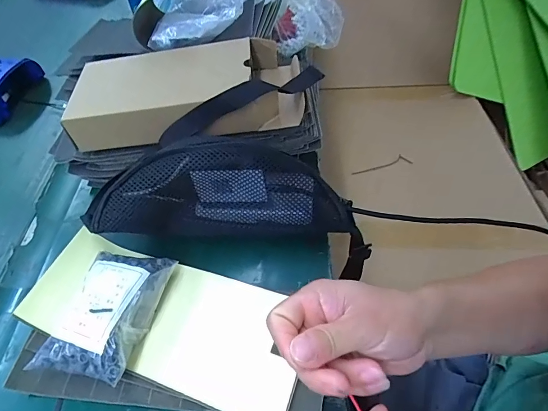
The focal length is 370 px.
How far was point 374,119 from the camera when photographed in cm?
92.7

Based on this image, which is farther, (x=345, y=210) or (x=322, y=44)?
(x=322, y=44)

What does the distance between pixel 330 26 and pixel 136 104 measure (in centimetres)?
42.3

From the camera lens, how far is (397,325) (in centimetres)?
24.9

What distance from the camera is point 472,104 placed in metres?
0.861

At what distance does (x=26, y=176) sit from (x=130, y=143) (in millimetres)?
210

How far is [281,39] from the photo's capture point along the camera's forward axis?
637mm

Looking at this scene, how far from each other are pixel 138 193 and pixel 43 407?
224 mm

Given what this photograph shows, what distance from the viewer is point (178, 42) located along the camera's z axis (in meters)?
0.503

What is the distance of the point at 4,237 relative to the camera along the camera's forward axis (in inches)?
18.74

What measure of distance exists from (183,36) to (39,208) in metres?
0.313

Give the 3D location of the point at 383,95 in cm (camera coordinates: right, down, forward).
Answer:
(25.0, -25.4, 88.5)

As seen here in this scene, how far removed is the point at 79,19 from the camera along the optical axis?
984 mm

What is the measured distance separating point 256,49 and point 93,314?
0.381 m

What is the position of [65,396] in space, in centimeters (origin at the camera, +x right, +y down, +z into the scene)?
(-20.0, 18.4, 34.2)

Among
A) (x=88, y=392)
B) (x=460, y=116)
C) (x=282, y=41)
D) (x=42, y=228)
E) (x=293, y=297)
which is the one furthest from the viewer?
(x=460, y=116)

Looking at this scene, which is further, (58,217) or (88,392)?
(58,217)

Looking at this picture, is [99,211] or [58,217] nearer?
[99,211]

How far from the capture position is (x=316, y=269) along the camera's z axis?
1.365 feet

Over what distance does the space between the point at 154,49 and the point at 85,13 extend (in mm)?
657

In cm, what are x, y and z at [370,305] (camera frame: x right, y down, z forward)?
(6.4, 6.7, 25.7)

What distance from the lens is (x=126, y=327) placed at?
34.0 cm

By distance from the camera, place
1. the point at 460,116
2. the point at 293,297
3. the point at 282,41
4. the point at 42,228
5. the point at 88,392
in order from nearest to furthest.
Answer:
the point at 293,297 < the point at 88,392 < the point at 42,228 < the point at 282,41 < the point at 460,116
